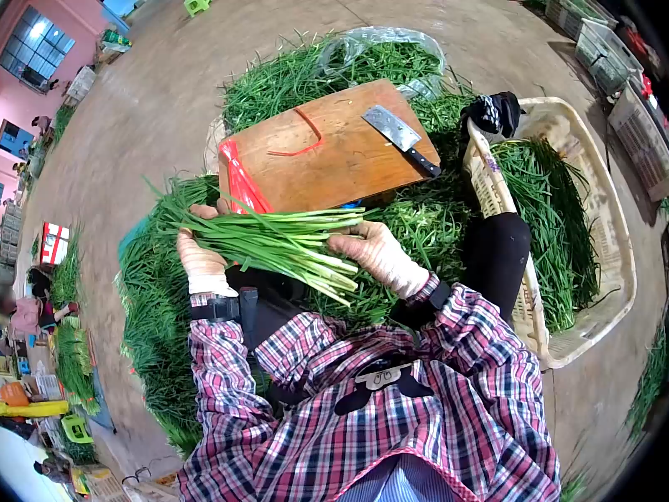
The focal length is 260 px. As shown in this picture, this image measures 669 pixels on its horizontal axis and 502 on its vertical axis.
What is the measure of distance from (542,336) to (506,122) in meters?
0.53

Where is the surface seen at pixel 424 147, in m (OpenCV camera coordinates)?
(0.231, -0.254, 0.579)

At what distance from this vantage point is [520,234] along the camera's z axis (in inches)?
13.87

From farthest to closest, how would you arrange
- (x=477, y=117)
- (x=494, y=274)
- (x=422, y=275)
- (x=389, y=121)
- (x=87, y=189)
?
(x=87, y=189) > (x=389, y=121) > (x=477, y=117) > (x=494, y=274) > (x=422, y=275)

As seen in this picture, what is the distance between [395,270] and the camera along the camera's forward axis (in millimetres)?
328

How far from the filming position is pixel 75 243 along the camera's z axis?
123.9 cm

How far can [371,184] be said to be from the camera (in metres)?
0.59

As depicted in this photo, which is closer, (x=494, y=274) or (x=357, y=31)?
(x=494, y=274)

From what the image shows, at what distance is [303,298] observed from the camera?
31.34 inches

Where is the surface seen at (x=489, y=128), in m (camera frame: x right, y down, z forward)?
(0.386, -0.288, 0.489)

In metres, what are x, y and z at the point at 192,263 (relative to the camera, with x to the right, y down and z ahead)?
(-0.207, 0.020, 0.336)

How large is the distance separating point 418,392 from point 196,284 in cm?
33.1

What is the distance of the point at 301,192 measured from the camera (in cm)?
62.5

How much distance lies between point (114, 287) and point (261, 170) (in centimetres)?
125.3

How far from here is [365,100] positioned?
64.9 cm

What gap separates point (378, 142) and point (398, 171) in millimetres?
103

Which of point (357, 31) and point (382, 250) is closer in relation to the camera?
point (382, 250)

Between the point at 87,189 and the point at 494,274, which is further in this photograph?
the point at 87,189

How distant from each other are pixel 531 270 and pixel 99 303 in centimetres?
203.4

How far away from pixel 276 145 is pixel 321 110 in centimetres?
17.1

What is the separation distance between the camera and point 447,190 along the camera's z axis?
29.63 inches

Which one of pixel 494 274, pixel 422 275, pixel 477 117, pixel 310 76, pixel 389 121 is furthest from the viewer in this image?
pixel 310 76

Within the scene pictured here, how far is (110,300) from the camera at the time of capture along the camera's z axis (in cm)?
108.4
